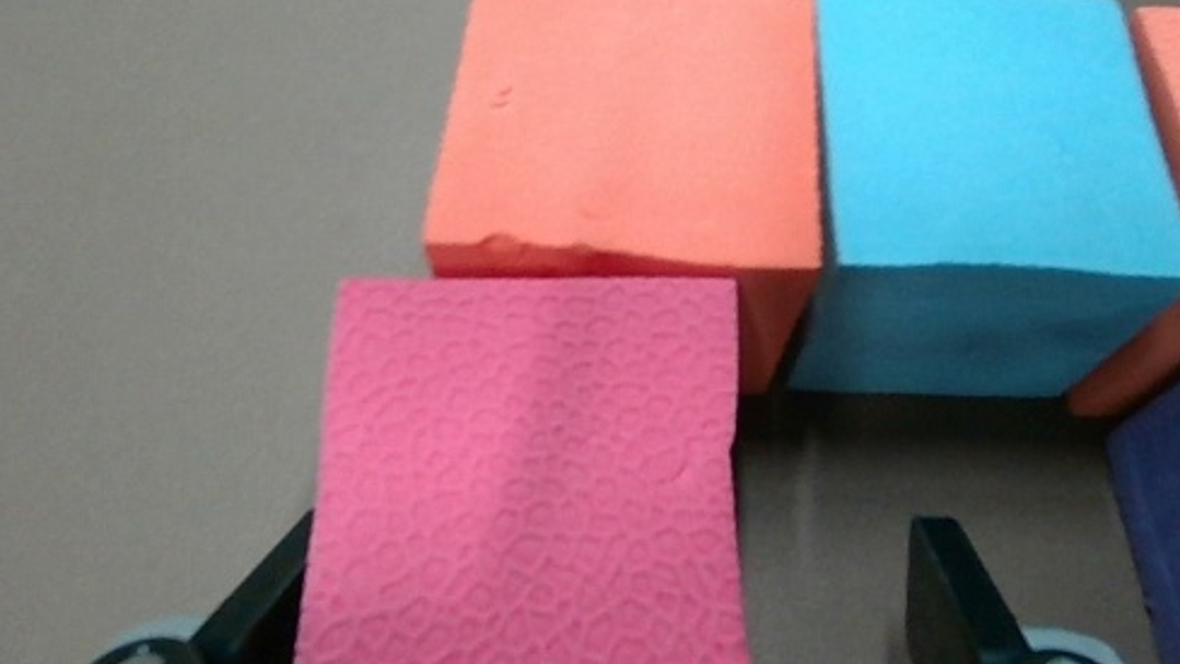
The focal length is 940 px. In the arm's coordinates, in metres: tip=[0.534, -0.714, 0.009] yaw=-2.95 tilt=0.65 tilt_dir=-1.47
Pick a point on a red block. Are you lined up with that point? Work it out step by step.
Red block: at (524, 501)
Spot straight below the gripper: (636, 565)
Offset right in the picture: about -0.015 m
Offset up in the picture: about -0.001 m
Picture right, in the arm's axes = (cos(yaw), sin(yaw)) = (cos(-2.95), sin(-2.95)) = (-0.982, -0.190)
Picture up, in the arm's axes = (-sin(yaw), cos(yaw)) = (0.190, -0.982)
Move = offset right * picture right + offset up * picture up = -0.015 * (-0.982, -0.190) + (-0.001) * (0.190, -0.982) = (0.015, 0.004) m
Target = tip + move = (0.534, -0.714) + (0.015, 0.004) = (0.549, -0.710) m
Length of the move = sqrt(0.015^2 + 0.004^2) = 0.016 m
Lined up (within 0.02 m)? 0.016 < 0.02, so yes
